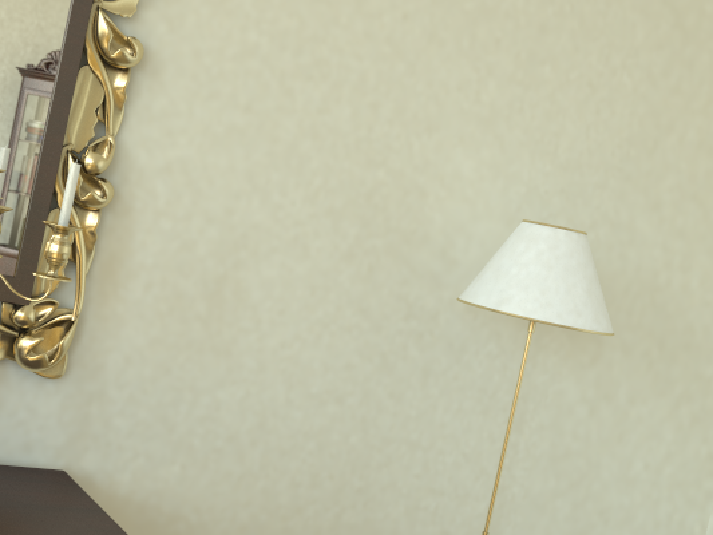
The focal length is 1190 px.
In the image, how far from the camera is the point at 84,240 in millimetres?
2632

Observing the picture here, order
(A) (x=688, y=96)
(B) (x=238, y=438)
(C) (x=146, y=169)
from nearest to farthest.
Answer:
(C) (x=146, y=169) < (B) (x=238, y=438) < (A) (x=688, y=96)

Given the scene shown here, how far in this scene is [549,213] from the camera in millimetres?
3346

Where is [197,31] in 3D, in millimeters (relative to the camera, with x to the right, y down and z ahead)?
(-369, -549, 2720)

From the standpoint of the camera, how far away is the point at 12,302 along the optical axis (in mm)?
2530

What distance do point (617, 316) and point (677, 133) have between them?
1.84 feet

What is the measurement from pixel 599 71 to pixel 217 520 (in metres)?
1.61

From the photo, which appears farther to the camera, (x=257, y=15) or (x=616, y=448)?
(x=616, y=448)

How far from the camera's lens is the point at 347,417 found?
10.2ft

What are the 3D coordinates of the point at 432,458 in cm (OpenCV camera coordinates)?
(20, 51, 326)

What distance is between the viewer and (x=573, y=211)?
339cm

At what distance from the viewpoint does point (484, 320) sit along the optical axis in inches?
129

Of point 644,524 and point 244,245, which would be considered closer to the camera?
point 244,245

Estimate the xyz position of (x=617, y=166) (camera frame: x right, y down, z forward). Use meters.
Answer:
(0.73, -0.29, 3.45)

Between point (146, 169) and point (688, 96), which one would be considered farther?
point (688, 96)

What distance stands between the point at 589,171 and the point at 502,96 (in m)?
0.38

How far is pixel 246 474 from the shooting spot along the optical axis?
2.97 metres

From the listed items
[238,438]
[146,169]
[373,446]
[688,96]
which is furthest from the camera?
[688,96]

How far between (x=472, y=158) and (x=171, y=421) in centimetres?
106

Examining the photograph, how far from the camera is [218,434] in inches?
115

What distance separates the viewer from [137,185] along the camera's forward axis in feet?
8.85

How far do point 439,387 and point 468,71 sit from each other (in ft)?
2.77

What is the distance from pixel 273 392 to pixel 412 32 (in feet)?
3.20
